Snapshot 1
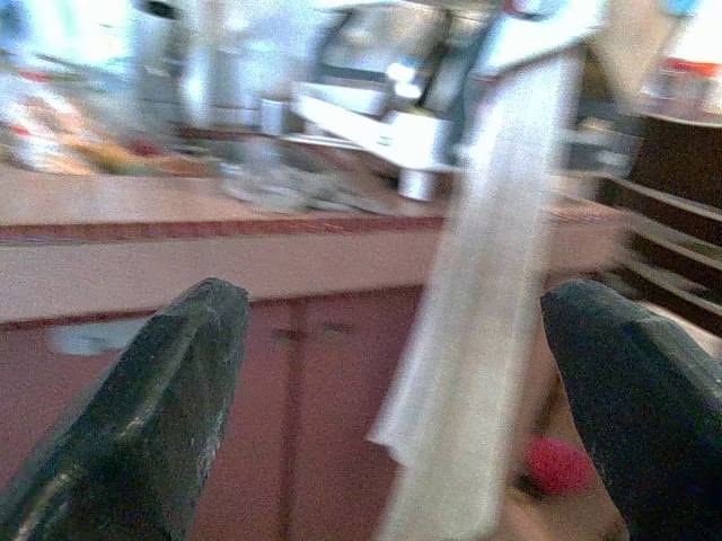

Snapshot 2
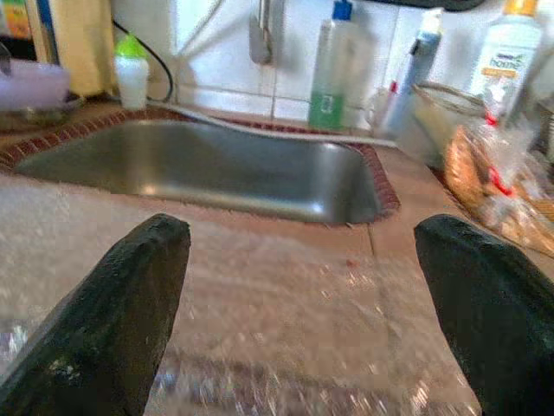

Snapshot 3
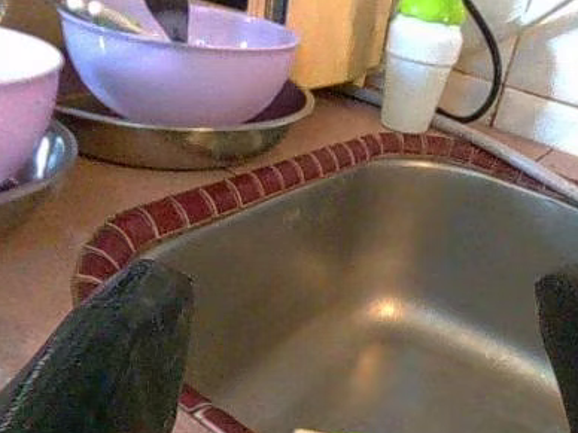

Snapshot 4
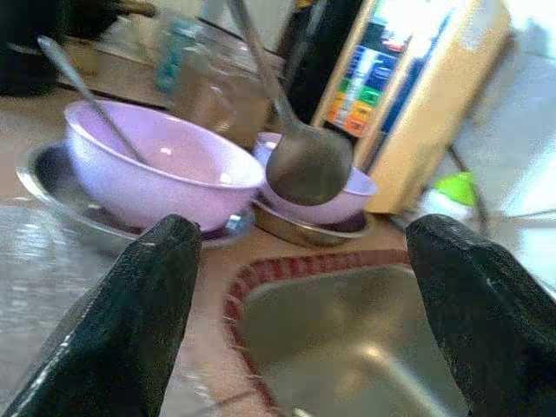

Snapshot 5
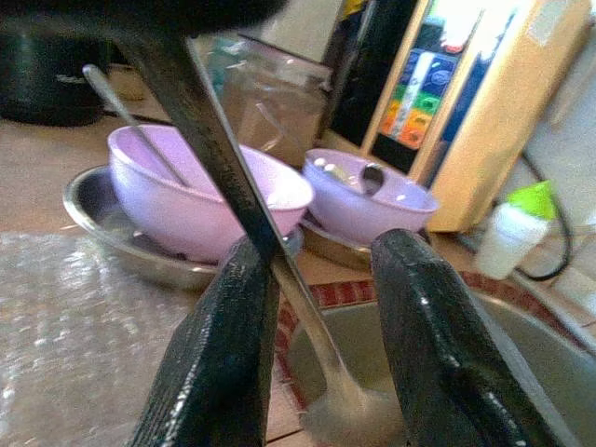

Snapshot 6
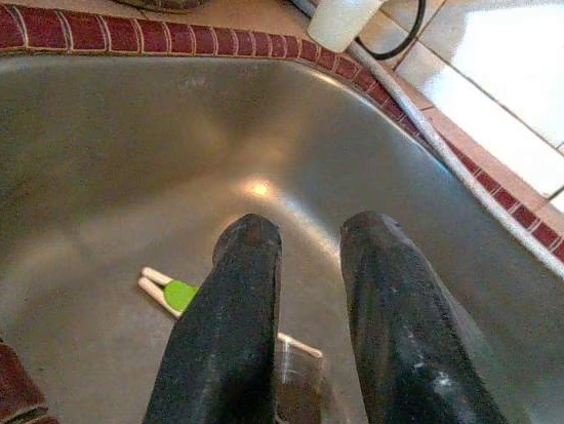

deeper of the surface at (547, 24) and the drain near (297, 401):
The surface at (547, 24)
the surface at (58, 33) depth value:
17.7 cm
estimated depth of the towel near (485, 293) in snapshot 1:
51.3 cm
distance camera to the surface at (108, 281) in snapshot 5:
22.0 cm
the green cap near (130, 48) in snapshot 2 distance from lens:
55.0 cm
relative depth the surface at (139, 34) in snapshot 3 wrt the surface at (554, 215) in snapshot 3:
-8.5 cm
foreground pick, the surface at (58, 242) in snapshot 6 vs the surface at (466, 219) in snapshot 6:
The surface at (58, 242) in snapshot 6
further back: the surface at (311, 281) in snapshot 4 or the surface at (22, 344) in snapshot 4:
The surface at (311, 281) in snapshot 4
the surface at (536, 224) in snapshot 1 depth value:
48.1 cm
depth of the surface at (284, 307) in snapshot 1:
51.1 cm
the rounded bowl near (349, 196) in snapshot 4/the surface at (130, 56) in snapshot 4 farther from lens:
The surface at (130, 56) in snapshot 4
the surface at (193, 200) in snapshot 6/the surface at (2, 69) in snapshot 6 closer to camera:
The surface at (2, 69) in snapshot 6
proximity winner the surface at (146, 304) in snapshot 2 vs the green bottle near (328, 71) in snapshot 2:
The surface at (146, 304) in snapshot 2
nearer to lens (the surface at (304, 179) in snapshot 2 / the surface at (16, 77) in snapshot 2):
The surface at (16, 77) in snapshot 2
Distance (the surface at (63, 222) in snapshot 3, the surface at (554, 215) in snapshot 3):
31.3 cm
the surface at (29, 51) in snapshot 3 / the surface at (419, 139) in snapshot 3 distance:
27.7 cm
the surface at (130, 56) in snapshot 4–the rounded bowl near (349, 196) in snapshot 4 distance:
67.0 cm
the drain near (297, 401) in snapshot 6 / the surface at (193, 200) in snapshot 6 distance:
17.5 cm
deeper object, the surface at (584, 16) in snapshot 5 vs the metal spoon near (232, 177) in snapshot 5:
The surface at (584, 16) in snapshot 5
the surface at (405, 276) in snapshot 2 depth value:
23.3 cm
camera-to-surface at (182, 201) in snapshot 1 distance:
40.3 cm
